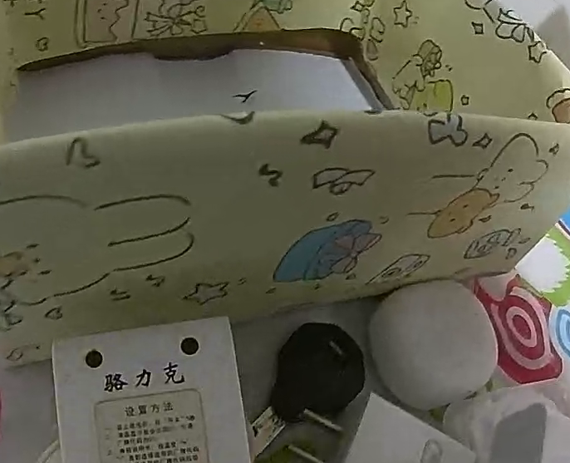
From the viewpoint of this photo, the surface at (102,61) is 22.4 cm away.
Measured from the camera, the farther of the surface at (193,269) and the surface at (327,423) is the surface at (327,423).
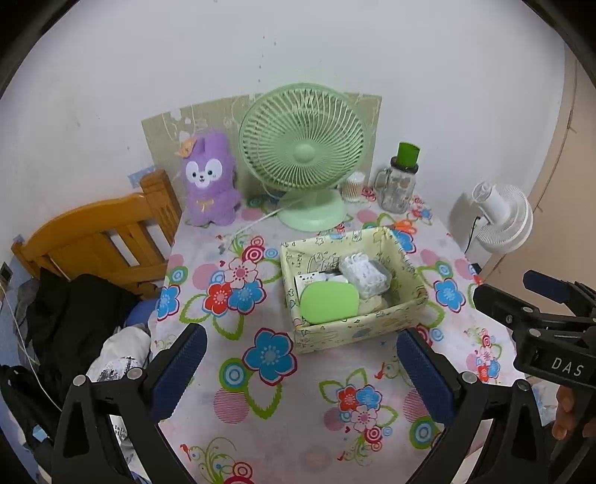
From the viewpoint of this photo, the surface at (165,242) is 65.1 cm away.
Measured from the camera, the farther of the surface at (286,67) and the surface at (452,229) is the surface at (452,229).
